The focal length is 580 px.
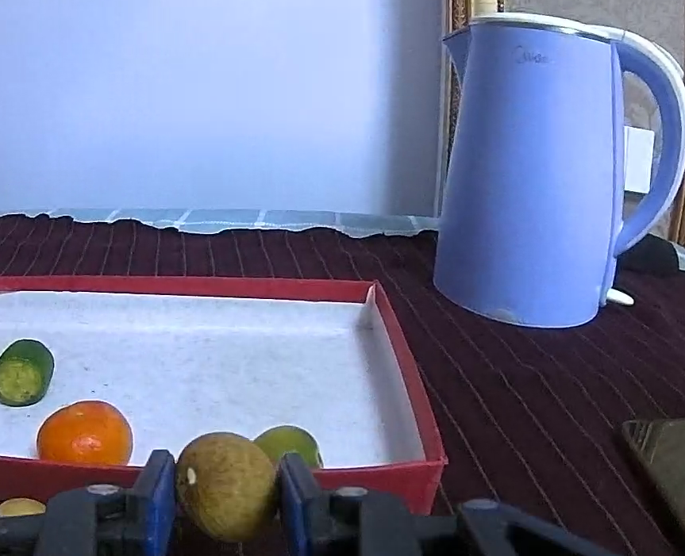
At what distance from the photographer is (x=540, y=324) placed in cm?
44.6

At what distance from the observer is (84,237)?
577mm

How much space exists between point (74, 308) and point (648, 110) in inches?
30.40

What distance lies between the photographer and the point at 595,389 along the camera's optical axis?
0.355 metres

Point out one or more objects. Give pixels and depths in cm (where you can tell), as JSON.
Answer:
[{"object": "small brownish-yellow fruit", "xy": [227, 485], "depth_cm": 12.2}, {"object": "blue kettle", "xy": [551, 174], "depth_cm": 42.2}, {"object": "yellow fruit", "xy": [21, 507]}]

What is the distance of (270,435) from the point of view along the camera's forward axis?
23.5cm

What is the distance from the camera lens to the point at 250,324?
395 millimetres

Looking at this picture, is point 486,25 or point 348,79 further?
point 348,79

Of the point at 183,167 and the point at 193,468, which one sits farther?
the point at 183,167

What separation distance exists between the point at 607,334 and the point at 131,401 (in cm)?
35.5

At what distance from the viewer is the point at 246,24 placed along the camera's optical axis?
857 millimetres

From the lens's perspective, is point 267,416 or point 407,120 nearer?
point 267,416

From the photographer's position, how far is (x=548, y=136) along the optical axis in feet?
1.363

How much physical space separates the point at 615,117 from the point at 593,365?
190 mm

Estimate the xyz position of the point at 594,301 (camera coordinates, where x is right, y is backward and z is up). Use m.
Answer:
(0.210, -0.459, -0.016)

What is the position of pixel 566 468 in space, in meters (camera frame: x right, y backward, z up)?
(0.119, -0.280, -0.094)

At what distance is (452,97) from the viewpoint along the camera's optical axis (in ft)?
2.499

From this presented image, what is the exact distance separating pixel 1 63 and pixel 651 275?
1.060 m
